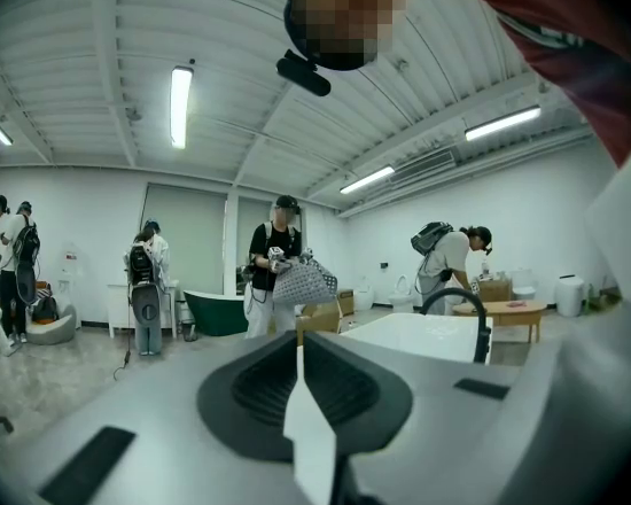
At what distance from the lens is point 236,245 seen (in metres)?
3.13

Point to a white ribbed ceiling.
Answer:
(63, 57)

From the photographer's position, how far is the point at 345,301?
3.45 m

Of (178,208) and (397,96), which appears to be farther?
(178,208)

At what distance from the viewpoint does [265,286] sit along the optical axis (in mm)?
1243

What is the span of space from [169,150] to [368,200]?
4.13 metres

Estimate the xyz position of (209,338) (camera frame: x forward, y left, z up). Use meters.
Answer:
(2.073, 1.493, -1.242)

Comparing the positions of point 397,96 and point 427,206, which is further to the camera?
point 427,206

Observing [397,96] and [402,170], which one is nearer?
[397,96]

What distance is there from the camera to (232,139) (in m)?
2.06

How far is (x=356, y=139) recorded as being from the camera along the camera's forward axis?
2.30 m

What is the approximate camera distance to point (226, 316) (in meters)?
2.23

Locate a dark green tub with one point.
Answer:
[215,311]

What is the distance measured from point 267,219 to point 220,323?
2.27 m

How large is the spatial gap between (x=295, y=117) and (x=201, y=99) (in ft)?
3.82

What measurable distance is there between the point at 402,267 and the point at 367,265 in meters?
0.91

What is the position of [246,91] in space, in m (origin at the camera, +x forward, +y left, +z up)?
(1.356, 0.725, 1.757)

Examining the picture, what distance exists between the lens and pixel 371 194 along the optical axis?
3.90 meters

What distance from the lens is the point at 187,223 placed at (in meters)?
2.60
